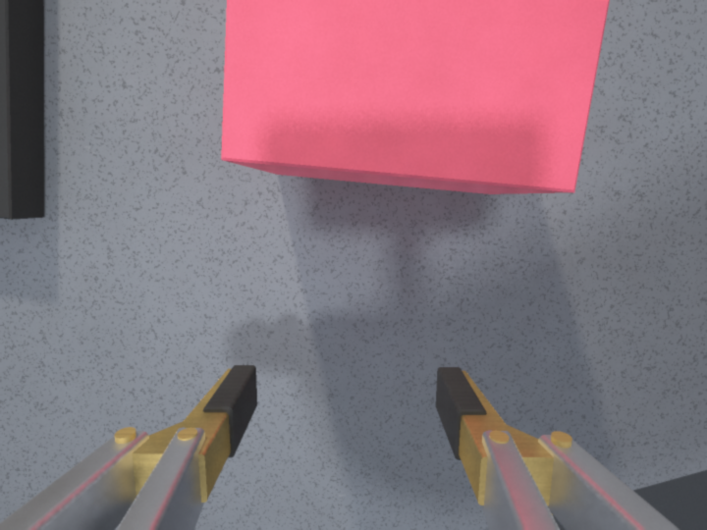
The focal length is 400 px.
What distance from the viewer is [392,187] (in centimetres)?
21.1

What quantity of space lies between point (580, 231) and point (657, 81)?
8.0cm

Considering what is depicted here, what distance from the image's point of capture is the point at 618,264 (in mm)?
215

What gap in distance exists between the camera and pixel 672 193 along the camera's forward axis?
20.8 centimetres

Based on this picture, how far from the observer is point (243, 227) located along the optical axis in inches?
8.51

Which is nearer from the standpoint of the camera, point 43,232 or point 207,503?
point 43,232

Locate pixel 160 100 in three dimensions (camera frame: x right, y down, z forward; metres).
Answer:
(-0.099, -0.084, 0.206)

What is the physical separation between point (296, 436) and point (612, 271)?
0.199 meters

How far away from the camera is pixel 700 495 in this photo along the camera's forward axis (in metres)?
0.906

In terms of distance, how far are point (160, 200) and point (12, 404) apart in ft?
0.505

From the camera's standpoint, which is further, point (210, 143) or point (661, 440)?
point (661, 440)

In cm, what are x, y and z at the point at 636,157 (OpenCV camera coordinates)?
(14.5, -5.5, 20.6)

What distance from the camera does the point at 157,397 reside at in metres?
0.234

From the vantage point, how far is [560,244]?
214mm

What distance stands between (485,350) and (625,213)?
103 millimetres

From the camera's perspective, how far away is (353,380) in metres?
0.229
